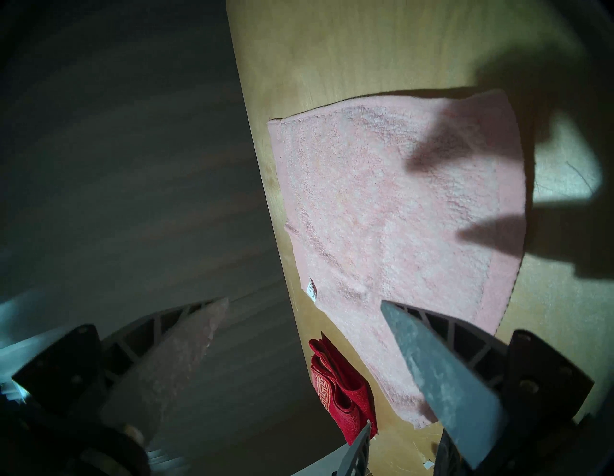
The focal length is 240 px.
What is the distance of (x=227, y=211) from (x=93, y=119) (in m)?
0.610

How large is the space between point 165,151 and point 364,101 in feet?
2.911

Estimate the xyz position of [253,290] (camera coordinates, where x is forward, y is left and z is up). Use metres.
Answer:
(1.277, 0.275, -0.301)

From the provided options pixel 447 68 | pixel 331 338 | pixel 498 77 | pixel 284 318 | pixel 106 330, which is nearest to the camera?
pixel 498 77

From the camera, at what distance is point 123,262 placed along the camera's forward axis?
905 mm

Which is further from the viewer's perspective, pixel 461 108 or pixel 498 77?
pixel 461 108

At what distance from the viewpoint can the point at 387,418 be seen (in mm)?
347

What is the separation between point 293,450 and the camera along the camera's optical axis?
1.805 m

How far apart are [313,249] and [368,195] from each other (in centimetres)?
16.5

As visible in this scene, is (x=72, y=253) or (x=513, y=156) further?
(x=72, y=253)

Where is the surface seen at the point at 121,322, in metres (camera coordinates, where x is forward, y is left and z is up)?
(1.003, 0.882, -0.419)

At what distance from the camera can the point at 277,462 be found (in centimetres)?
173.2

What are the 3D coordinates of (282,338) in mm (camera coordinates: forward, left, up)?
(1526, 142, -688)

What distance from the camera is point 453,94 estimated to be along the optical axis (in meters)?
0.113

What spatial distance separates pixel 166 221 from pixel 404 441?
3.388ft

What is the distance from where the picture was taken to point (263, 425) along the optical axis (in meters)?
1.883

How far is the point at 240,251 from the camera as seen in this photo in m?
1.147

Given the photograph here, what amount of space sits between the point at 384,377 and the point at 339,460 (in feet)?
5.218

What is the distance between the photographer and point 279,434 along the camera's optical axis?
1.925 metres

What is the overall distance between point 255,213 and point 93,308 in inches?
34.58

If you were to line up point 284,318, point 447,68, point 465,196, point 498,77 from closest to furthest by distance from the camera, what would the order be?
point 498,77
point 447,68
point 465,196
point 284,318

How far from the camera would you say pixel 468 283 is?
144 mm
